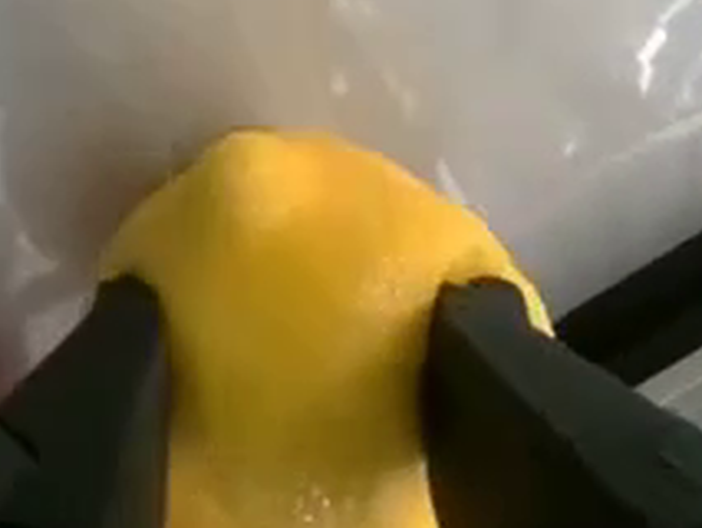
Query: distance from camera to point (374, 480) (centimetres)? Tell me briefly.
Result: Looks like 10.5 centimetres.
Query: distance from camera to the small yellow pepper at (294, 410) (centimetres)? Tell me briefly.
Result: Looks like 10.2 centimetres.
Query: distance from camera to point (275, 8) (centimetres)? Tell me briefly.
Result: Looks like 11.2 centimetres.
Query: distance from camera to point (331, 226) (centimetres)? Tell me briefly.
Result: Looks like 10.3 centimetres.
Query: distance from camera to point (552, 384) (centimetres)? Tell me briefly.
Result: Looks like 8.5 centimetres.
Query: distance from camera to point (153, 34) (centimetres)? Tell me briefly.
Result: Looks like 10.8 centimetres.
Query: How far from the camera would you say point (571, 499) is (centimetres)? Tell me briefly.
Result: 7.4 centimetres, roughly.
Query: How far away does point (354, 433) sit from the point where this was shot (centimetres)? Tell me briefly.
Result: Depth: 10.3 centimetres.
